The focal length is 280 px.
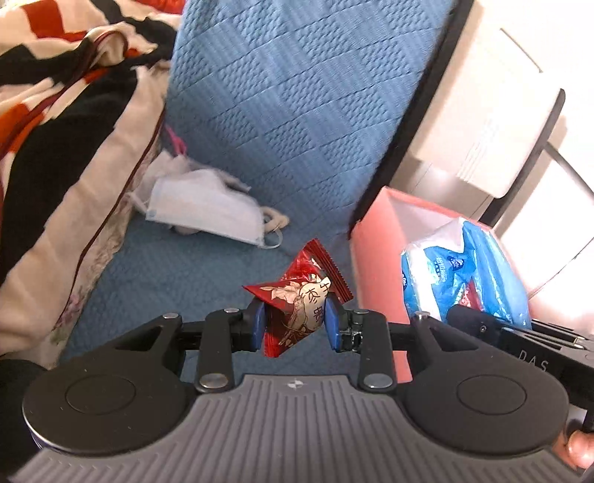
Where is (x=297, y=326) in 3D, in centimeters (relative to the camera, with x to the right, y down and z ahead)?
(0.0, 4.6, 13.6)

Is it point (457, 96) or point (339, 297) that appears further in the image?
point (457, 96)

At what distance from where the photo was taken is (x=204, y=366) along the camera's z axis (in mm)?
65

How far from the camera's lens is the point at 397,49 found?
1.017 ft

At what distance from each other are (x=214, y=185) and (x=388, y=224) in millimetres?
266

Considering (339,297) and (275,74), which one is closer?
(339,297)

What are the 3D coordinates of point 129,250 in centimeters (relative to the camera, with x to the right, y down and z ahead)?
(-23.8, 2.2, 34.1)

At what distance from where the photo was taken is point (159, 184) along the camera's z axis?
356 millimetres

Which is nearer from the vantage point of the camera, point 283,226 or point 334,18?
point 334,18

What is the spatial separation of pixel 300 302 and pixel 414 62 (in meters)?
0.374

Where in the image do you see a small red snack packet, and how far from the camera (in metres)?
(303, 301), 0.138 metres

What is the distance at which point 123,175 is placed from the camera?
0.304m

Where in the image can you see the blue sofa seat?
(178, 275)

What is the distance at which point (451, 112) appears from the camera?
0.375 m

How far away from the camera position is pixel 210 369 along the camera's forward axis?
6.4 cm

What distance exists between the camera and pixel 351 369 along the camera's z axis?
337 mm

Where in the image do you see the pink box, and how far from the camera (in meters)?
(375, 230), 0.440 meters

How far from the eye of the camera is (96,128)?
246 millimetres

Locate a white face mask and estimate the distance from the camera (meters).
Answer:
(208, 204), 0.374 meters

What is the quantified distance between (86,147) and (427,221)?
1.847 ft

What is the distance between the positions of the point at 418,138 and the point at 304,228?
25.1cm

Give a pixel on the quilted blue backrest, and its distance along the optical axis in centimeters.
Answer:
(297,93), 36.6 centimeters
